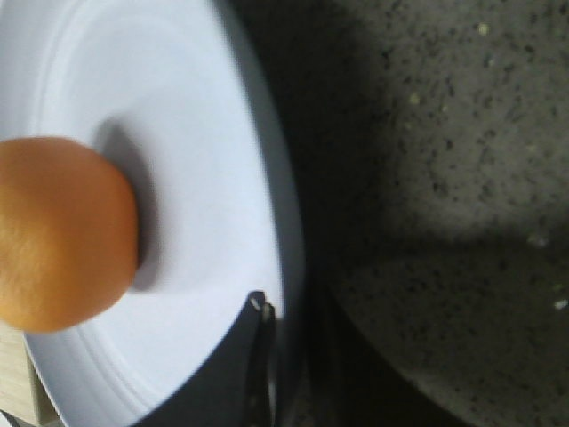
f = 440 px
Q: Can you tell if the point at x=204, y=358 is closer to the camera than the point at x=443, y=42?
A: no
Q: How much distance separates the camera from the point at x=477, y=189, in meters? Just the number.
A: 0.111
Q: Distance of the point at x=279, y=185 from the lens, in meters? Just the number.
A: 0.109
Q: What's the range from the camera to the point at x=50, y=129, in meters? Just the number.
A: 0.220
